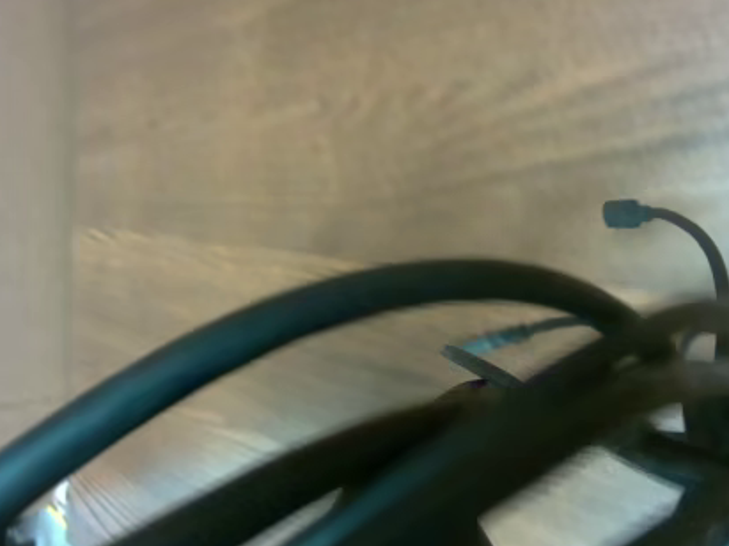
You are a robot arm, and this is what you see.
Operator: For this image, is the point at [162, 302] less than 2000 millimetres away from the camera? (yes/no)
Robot: yes
Operator: Farther one, the point at [54, 188] or the point at [174, 500]?
Robot: the point at [54, 188]
Operator: Which is closer to where the photo was taken from, the point at [344, 406] or the point at [57, 382]?
Robot: the point at [344, 406]
Operator: Judge whether the point at [580, 493] lies more than 430 millimetres away from the camera. (yes/no)
Robot: no
Operator: Estimate depth: the point at [77, 504]. Roughly is fine. Don't use digits.
Robot: seven hundred ninety-two millimetres
Operator: Length of the straight line joining the point at [162, 302] and the point at [344, 406]? Roughly is fine. Don't use digits.
Robot: two hundred eighty-one millimetres
